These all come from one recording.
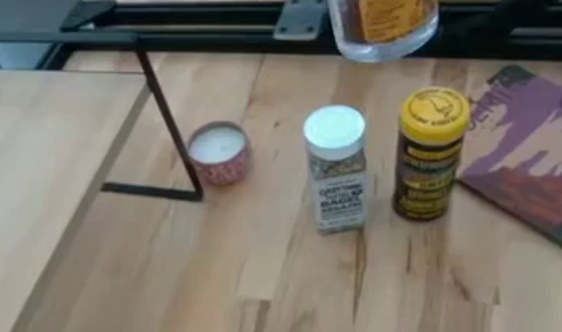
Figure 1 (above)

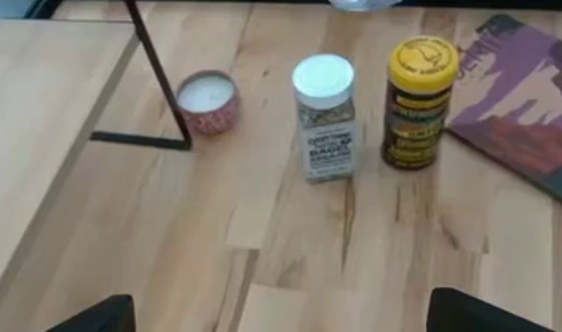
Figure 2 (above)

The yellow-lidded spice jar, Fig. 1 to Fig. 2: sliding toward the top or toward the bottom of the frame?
Toward the top
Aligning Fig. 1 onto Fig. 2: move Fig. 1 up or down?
Up
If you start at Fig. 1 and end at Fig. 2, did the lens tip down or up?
Down
